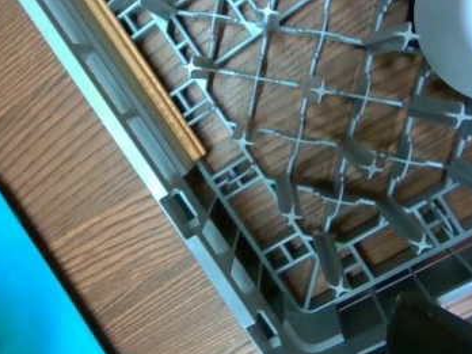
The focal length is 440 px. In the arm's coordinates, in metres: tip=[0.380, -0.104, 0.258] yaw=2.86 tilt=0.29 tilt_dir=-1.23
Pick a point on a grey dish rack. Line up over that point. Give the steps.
Grey dish rack: at (313, 327)
Spot straight below the gripper: (235, 136)
Error right in the picture ≈ 0.063 m
Error up in the picture ≈ -0.135 m
Picture right, in the arm's axes = (cos(yaw), sin(yaw)) = (cos(2.86), sin(2.86)) = (-0.961, 0.278)
Picture up, in the arm's axes = (-sin(yaw), cos(yaw)) = (-0.278, -0.961)
Move = error right * picture right + error up * picture up = 0.063 * (-0.961, 0.278) + (-0.135) * (-0.278, -0.961) = (-0.023, 0.147) m
New position = tip + move = (0.380, -0.104) + (-0.023, 0.147) = (0.357, 0.043) m
Distance to move = sqrt((-0.023)^2 + 0.147^2) = 0.149 m
Already lined up (within 0.02 m)? 0.149 >= 0.02, so no
